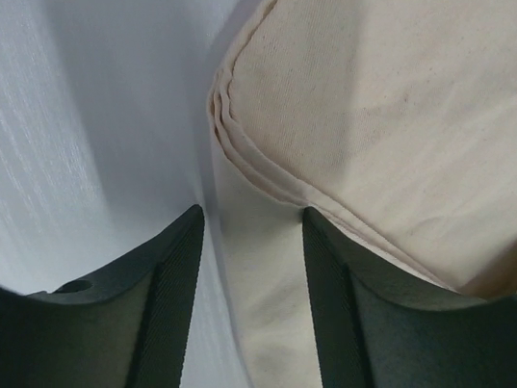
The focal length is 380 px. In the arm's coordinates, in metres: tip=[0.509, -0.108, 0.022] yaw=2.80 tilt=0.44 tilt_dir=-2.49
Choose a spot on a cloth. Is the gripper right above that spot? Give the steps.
Cloth: pixel (381, 98)
Going straight down, the gripper lands at: (251, 209)
Gap right in the image: about 0.050 m
Gap up in the image: about 0.043 m
Image right, in the arm's axes = (cos(yaw), sin(yaw)) = (cos(2.80), sin(2.80)) = (-0.942, 0.335)
Image up, in the arm's axes = (-sin(yaw), cos(yaw)) = (-0.335, -0.942)
Move = gap right * image right + gap up * image up = 0.050 * (-0.942, 0.335) + 0.043 * (-0.335, -0.942) = (-0.062, -0.024) m
Target = tip + move = (0.509, -0.108) + (-0.062, -0.024) = (0.447, -0.132) m
Distance to move = sqrt((-0.062)^2 + (-0.024)^2) = 0.066 m
Lined up (within 0.02 m)? 0.066 >= 0.02, so no
